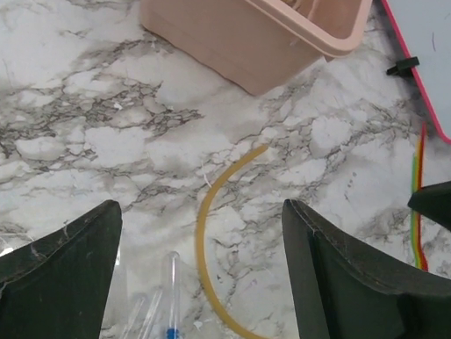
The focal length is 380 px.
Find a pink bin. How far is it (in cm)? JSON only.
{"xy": [209, 10], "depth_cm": 34.8}
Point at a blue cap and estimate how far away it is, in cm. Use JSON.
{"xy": [173, 335], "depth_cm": 32.9}
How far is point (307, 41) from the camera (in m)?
0.320
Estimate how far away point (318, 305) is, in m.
0.099
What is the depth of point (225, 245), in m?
0.381
